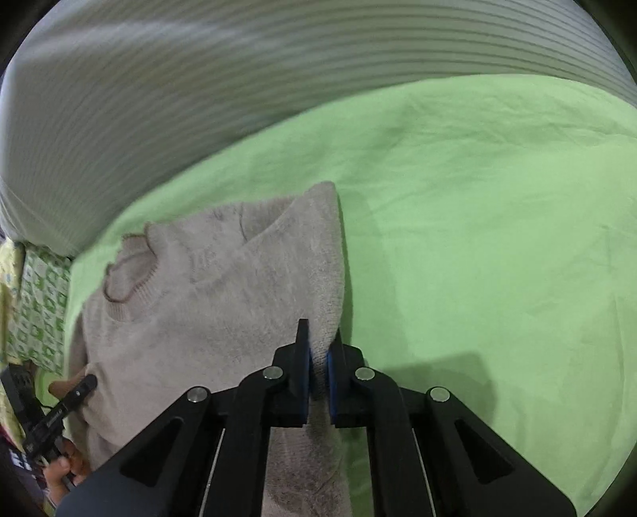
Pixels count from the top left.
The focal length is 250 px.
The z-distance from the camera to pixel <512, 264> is 10 cm.
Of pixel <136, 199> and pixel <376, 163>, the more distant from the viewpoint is pixel <136, 199>.
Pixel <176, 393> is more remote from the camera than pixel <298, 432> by 5 cm.
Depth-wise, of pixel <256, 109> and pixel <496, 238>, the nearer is pixel <496, 238>.
